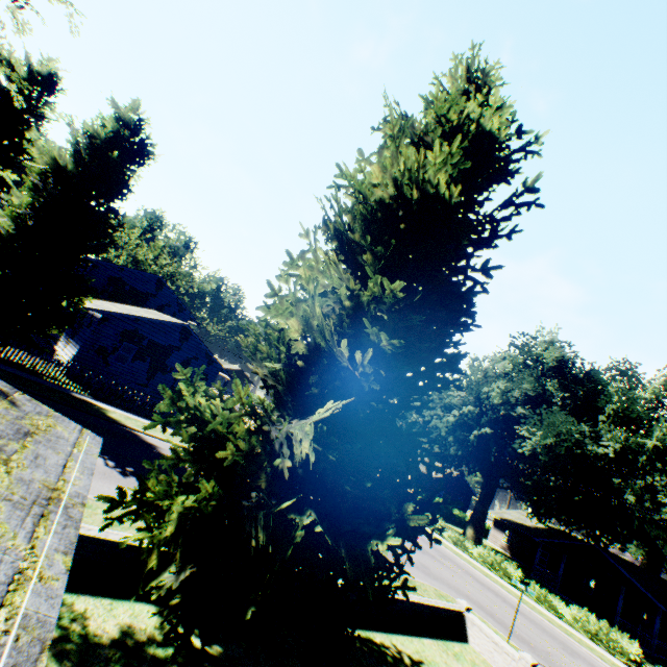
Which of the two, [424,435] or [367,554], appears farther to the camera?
[424,435]

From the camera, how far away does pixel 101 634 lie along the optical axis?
5.73 meters

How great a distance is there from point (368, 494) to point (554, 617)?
26.6 m

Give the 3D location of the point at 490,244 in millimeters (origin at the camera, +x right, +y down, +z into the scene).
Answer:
(4314, -2451, 9172)

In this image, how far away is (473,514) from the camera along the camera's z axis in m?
34.6

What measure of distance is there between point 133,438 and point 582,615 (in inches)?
1178

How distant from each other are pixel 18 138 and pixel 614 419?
63739 mm

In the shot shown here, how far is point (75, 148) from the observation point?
693 inches

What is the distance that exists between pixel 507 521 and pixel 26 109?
240 feet

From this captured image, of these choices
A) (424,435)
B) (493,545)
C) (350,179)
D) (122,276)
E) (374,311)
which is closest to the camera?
(424,435)

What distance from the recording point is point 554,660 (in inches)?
587

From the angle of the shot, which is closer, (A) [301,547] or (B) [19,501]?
(B) [19,501]

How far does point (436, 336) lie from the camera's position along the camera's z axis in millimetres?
8016

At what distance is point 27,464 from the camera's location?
8.46 feet

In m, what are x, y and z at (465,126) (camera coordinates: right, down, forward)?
(3.42, -5.36, 8.65)

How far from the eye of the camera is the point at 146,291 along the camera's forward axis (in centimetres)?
3309

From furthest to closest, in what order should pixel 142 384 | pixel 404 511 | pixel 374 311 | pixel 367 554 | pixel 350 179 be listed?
pixel 142 384, pixel 350 179, pixel 374 311, pixel 404 511, pixel 367 554

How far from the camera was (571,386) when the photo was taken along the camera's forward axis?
30.2 m

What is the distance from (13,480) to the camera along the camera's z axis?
2.29m

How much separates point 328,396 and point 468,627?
38.9 feet

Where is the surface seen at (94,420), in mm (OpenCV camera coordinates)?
(-11497, 4183, 16031)

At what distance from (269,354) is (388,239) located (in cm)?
411

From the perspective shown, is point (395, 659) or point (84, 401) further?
point (84, 401)
